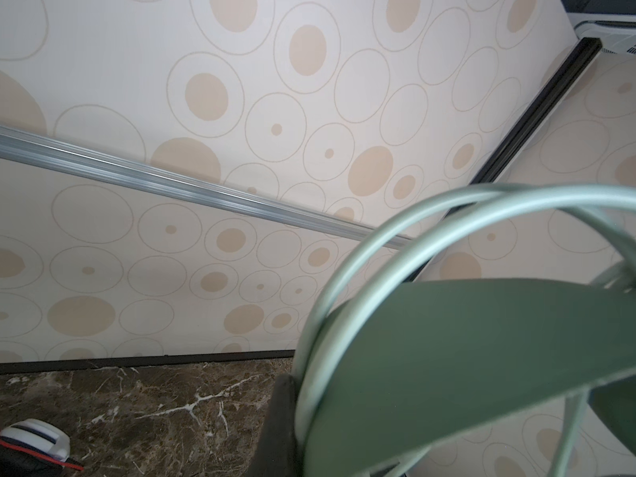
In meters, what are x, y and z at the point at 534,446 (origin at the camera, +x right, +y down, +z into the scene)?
(0.431, 0.388, 0.568)

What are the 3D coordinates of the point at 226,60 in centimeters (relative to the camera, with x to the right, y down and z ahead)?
(-12.4, -22.4, 35.1)

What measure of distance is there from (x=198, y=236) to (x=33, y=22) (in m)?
0.321

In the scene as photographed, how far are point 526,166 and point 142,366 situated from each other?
0.965 m

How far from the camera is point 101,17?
28.0cm

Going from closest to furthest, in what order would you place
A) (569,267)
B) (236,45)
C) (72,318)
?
(236,45) → (72,318) → (569,267)

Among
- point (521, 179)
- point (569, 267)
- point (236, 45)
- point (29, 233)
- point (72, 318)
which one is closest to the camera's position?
point (236, 45)

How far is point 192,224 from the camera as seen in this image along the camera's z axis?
1.550 feet

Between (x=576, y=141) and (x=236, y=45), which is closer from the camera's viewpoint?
(x=236, y=45)

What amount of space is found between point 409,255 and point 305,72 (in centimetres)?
40.9

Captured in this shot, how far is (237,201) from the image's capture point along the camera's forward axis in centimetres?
44.7

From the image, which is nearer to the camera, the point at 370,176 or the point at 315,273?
the point at 370,176

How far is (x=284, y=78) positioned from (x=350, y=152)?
178mm

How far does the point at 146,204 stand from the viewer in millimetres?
418

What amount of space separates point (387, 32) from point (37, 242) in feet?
2.029

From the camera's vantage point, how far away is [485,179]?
27.08 inches

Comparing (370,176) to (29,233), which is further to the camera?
(370,176)

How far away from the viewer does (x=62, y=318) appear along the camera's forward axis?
1.539 feet

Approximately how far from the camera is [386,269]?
0.232 ft

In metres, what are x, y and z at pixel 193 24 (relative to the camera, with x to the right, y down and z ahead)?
(-0.153, -0.245, 0.316)

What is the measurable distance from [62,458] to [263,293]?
411mm

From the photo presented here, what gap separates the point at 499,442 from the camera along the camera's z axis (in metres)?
0.612

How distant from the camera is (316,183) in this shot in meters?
0.525
